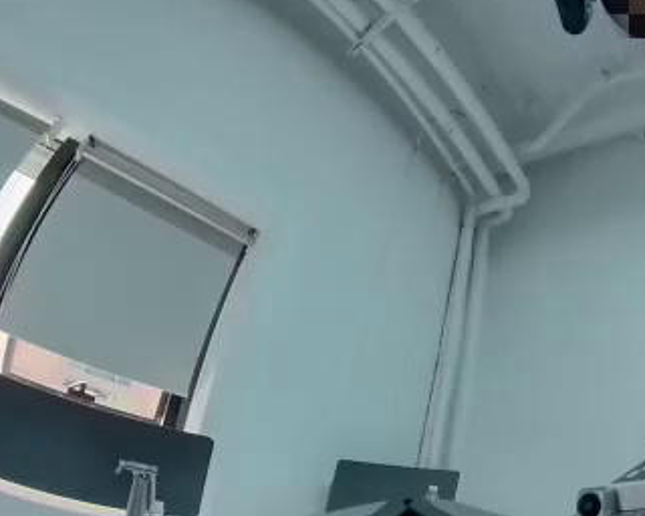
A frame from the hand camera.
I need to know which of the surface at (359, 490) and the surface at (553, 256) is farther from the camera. surface at (553, 256)
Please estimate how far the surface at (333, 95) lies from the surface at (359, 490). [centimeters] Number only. 186
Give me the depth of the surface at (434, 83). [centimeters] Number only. 185
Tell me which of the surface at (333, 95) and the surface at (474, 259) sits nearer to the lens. surface at (333, 95)
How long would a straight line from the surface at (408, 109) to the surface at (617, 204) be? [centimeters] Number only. 150
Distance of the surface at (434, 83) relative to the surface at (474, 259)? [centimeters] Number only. 118
